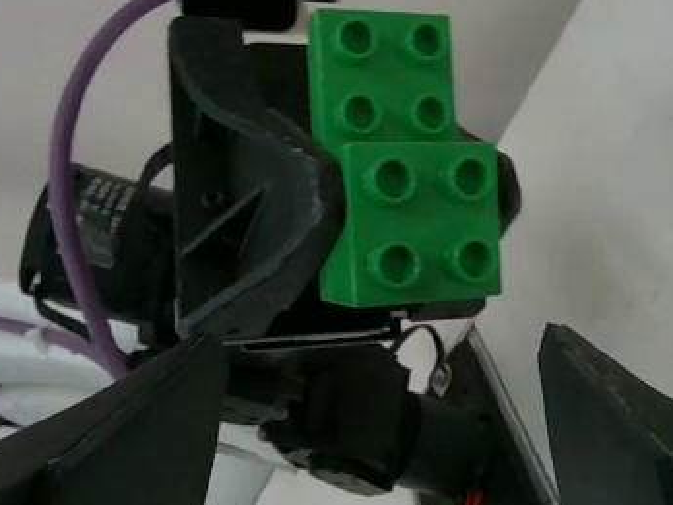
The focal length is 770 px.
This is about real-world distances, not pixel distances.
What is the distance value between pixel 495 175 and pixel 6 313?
35.6 cm

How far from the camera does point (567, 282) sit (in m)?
0.504

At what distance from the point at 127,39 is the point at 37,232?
40.6cm

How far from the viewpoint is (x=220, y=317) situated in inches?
7.97

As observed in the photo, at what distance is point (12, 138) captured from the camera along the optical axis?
0.690m

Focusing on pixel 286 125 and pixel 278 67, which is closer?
pixel 286 125

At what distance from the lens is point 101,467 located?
0.304 ft

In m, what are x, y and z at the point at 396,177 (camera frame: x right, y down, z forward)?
(0.012, -0.015, 0.149)

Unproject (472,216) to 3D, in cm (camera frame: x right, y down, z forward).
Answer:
(2.7, -0.7, 15.1)

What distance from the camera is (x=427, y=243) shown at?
5.91 inches

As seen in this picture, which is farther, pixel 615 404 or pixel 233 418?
pixel 233 418

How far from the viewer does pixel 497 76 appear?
0.731 m

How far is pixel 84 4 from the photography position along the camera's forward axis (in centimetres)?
64.5

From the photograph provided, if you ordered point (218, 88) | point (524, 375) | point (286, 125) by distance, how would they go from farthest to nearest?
point (524, 375) > point (218, 88) > point (286, 125)

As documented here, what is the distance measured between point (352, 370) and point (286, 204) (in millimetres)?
305

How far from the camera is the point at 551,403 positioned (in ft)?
0.437

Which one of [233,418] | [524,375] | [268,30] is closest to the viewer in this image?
[268,30]

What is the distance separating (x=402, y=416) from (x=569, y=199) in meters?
0.198

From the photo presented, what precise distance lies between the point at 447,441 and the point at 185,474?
0.388m

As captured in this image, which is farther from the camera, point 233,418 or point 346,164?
point 233,418

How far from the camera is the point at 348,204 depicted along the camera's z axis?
149 mm

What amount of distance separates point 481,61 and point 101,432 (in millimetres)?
678

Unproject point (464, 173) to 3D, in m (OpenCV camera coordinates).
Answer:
(0.026, -0.016, 0.151)
